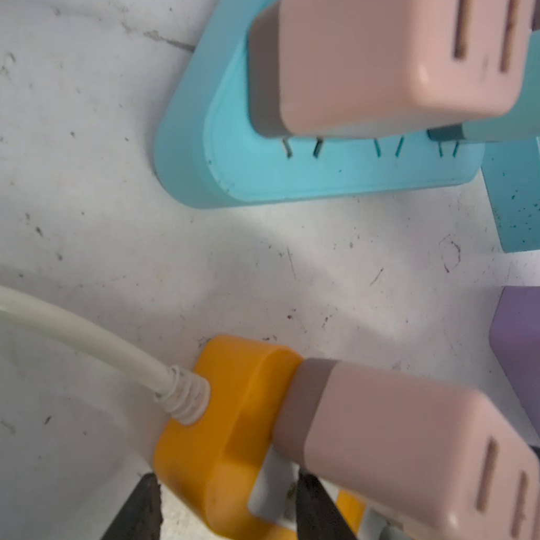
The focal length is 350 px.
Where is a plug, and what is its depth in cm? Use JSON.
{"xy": [422, 62], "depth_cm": 5.5}
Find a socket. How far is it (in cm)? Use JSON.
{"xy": [527, 167], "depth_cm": 21.5}
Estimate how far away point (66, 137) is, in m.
0.096
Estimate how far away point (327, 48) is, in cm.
6.6
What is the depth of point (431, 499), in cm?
6.0
